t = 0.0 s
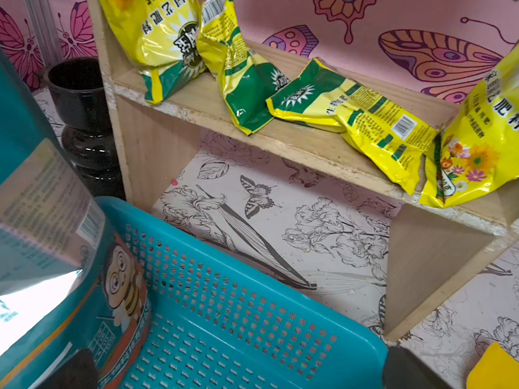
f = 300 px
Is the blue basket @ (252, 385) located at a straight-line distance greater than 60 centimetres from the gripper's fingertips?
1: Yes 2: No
2
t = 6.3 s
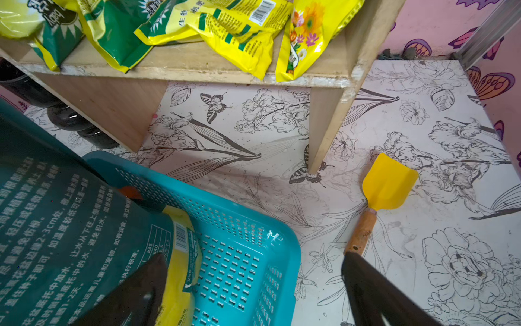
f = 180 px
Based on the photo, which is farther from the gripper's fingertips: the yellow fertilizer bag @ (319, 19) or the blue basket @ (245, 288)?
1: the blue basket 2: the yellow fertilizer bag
1
